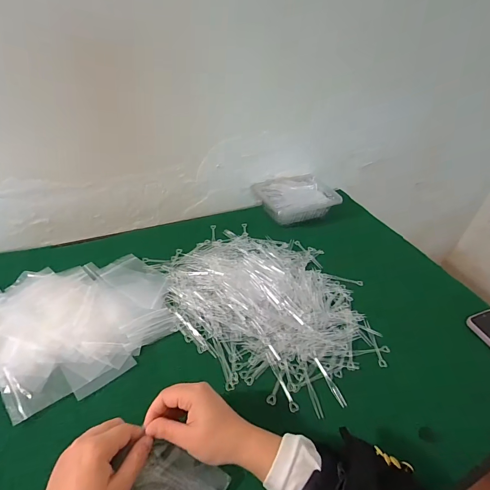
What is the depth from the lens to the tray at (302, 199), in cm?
77.8
